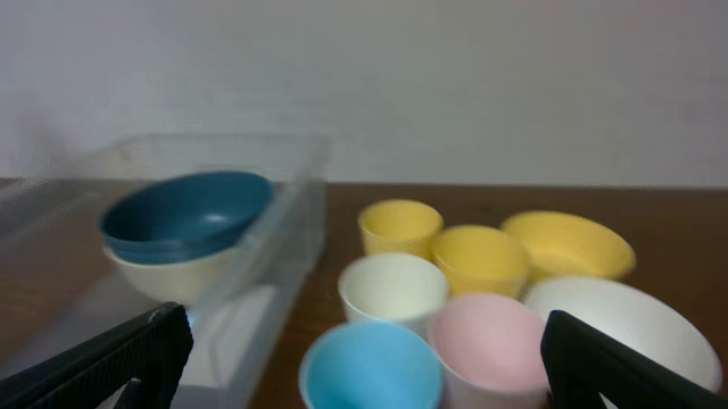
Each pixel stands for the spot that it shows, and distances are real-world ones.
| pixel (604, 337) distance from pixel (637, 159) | 61 cm |
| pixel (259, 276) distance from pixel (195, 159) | 25 cm |
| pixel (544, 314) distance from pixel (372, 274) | 16 cm |
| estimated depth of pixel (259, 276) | 28 cm |
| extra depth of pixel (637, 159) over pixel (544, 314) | 24 cm |
